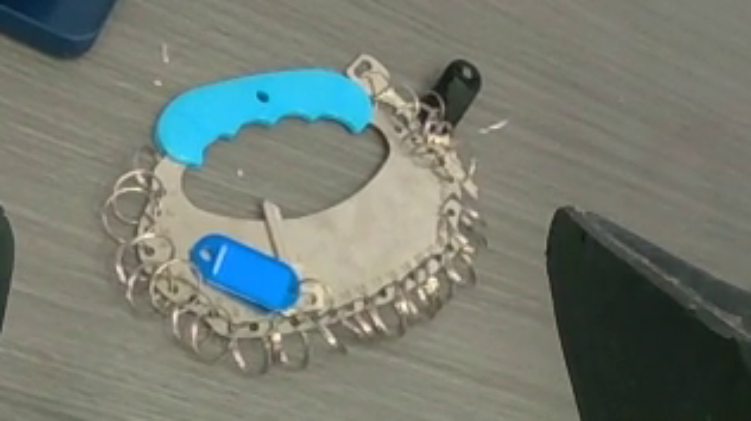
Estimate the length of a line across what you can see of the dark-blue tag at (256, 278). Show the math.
Real span: about 4.9 cm
Opposite edges: (194, 247), (298, 299)
Apparent span = sqrt((298 - 194)^2 + (299 - 247)^2) = 116 px
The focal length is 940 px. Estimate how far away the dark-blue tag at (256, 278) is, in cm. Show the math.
Depth = focal length * real span / apparent span = 940 * 4.9 / 116 = 39.7 cm
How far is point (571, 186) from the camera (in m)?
0.510
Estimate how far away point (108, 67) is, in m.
0.417
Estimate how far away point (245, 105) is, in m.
0.436
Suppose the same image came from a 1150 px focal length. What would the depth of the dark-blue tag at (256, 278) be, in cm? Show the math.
Depth = focal length * real span / apparent span = 1150 * 4.9 / 116 = 48.6 cm
